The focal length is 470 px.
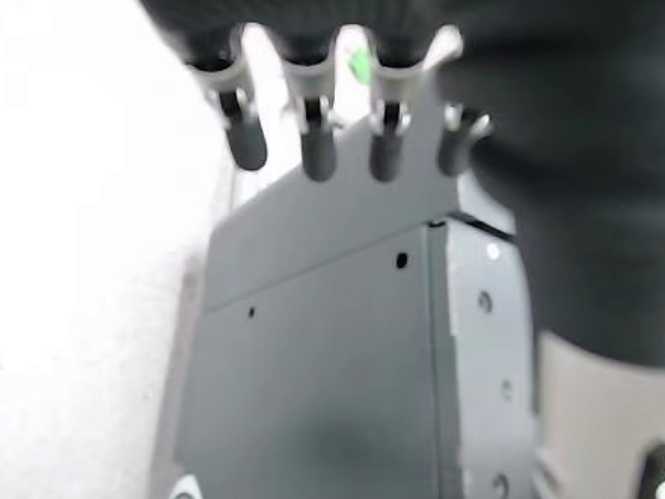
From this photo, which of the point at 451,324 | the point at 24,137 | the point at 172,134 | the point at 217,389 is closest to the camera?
the point at 451,324

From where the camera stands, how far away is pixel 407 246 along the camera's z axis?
0.288 metres

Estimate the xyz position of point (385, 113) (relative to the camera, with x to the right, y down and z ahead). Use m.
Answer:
(0.017, -0.043, 0.157)

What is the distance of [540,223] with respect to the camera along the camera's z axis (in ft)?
0.208

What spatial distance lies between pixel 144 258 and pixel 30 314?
0.446 ft

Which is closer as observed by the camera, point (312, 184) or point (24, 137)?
point (312, 184)

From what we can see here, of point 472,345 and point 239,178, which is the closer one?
point 472,345

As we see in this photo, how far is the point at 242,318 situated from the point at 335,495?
21.6 centimetres

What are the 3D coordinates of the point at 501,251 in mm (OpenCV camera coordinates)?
(107, 1, 292)

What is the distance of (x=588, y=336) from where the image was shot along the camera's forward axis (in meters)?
0.065

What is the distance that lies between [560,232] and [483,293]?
0.700 ft

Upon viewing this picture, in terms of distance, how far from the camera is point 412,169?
0.311 m

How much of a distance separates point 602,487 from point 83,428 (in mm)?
558

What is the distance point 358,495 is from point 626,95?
0.259 metres

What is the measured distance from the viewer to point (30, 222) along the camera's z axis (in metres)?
0.565

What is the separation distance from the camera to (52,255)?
1.848 ft

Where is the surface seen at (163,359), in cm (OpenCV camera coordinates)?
(-20.6, 13.6, 58.5)

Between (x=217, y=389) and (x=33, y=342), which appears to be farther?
(x=33, y=342)

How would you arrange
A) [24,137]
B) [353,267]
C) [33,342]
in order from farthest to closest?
[24,137] → [33,342] → [353,267]

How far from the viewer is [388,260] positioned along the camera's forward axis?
29.9cm

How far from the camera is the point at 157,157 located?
684mm

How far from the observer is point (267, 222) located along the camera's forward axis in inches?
18.53

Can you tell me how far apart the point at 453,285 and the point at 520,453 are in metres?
0.099
